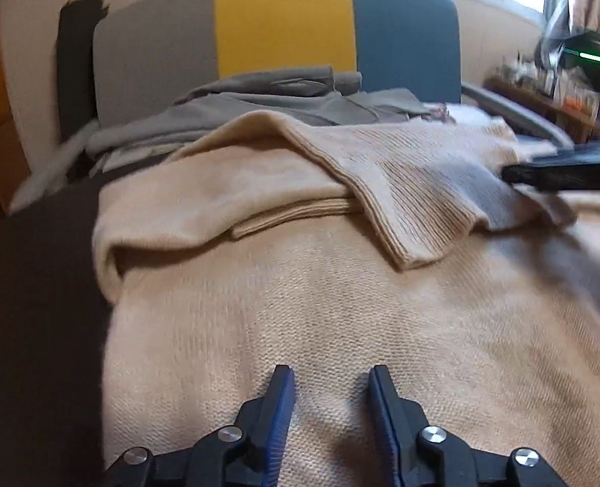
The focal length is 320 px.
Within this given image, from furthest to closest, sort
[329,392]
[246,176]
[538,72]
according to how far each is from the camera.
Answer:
1. [538,72]
2. [246,176]
3. [329,392]

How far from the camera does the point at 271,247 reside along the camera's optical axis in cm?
17.0

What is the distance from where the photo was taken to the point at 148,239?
157 mm

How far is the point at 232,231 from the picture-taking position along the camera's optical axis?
6.93 inches

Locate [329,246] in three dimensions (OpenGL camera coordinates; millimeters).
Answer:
(16, -2, -166)

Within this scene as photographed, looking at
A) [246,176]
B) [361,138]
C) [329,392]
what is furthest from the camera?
[361,138]

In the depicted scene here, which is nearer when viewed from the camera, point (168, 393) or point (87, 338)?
point (168, 393)

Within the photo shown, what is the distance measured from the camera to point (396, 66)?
80.8cm

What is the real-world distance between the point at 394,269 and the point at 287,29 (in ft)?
2.724

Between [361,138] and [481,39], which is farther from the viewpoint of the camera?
[481,39]

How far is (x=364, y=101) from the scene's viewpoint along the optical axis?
70.3 cm

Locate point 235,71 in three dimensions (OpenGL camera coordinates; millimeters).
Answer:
(-179, 465, -749)

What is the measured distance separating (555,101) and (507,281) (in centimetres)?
132.2

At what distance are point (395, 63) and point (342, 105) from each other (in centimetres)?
29.6

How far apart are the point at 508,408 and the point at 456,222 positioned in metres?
0.108

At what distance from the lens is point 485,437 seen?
3.19 inches

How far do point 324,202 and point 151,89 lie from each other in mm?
804

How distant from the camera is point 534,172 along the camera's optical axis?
0.157 meters

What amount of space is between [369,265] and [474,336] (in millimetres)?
61

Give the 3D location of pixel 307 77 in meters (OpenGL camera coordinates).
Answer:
(0.010, 0.401, -0.688)

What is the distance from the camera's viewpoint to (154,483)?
0.056m

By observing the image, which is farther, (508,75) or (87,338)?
(508,75)

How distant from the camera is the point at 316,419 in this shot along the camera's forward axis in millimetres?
97
